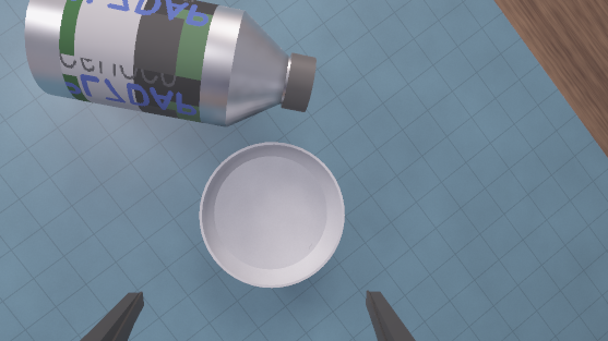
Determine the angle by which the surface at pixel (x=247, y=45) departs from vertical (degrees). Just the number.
54
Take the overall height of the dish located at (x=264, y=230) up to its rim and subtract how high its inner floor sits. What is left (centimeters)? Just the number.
1.5
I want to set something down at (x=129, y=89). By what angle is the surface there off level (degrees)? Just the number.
52
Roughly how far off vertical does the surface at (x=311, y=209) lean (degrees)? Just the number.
90
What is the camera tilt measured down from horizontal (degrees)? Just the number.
81
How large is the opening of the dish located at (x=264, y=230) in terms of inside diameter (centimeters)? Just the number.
8.0
